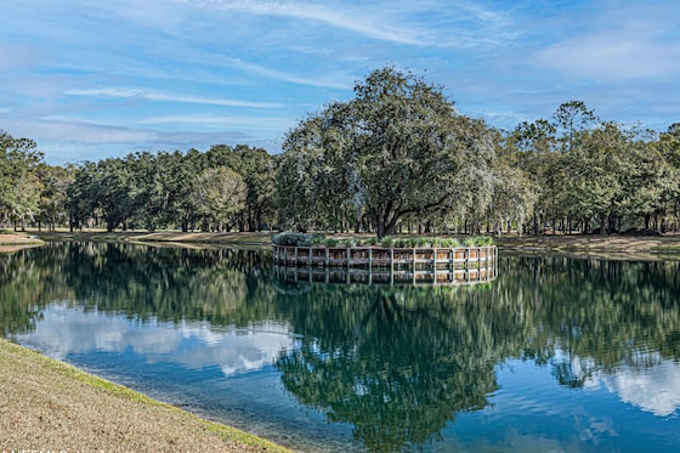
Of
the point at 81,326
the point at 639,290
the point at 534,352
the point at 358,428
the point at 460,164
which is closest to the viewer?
the point at 358,428

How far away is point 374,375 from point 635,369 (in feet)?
30.1

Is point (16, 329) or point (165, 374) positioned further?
point (16, 329)

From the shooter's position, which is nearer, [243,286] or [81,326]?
[81,326]

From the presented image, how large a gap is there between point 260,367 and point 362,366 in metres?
3.58

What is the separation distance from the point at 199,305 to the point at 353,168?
21009 mm

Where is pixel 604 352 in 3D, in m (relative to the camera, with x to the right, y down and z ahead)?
(10.34, 4.94, 24.38)

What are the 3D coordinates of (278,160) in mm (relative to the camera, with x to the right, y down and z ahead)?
(-5603, -6007, 57338)

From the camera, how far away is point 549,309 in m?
35.3

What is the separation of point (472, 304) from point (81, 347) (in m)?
21.8

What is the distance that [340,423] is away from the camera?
52.5ft

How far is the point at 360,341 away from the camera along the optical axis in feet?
86.9

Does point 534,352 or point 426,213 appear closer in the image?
point 534,352

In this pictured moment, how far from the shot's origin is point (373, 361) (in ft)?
75.4

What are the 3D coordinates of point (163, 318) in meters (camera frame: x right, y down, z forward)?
(-8.94, 4.67, 31.89)

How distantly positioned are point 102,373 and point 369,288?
2574cm

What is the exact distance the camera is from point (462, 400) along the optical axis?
715 inches

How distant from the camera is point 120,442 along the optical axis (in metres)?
10.8

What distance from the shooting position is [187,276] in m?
53.3

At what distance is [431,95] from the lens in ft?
185

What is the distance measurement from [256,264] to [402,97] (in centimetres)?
2347

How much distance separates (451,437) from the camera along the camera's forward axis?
15.0 meters

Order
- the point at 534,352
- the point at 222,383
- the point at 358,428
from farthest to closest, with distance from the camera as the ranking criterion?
the point at 534,352
the point at 222,383
the point at 358,428
